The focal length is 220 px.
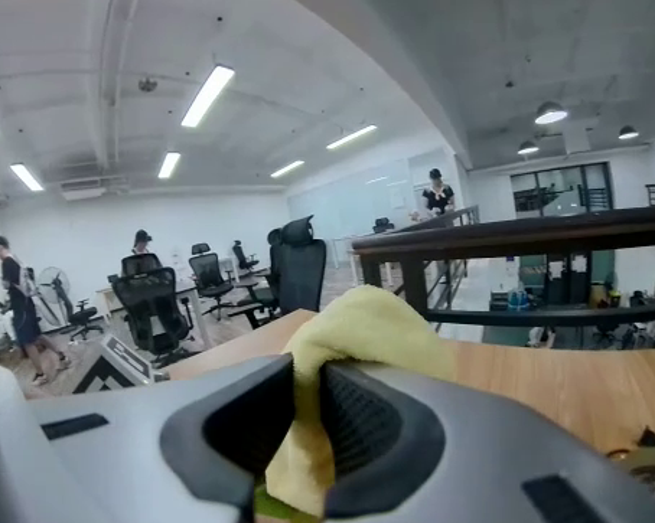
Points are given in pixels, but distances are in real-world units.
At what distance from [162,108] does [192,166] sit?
2.218 meters

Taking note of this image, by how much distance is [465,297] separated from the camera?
2.219 m

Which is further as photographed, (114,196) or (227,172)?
(227,172)

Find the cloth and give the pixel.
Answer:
(355,336)

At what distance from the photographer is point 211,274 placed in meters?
3.300

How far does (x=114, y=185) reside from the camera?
327.6 centimetres

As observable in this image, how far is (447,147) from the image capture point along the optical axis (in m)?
3.999

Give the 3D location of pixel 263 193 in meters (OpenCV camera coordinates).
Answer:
(-1.897, -2.011, 6.088)

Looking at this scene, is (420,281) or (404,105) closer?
(420,281)

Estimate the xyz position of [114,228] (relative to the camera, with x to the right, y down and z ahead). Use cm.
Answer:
(-464.0, -66.2, 349.6)

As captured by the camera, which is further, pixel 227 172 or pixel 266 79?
pixel 227 172

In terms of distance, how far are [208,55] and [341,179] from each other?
405.6 centimetres

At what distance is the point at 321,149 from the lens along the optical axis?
5.509 metres

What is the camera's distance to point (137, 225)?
3.883 meters

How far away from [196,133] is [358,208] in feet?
13.516

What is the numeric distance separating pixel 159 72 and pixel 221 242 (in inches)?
163.43

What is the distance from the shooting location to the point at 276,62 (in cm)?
241.4

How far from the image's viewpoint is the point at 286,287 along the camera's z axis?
55.81 inches
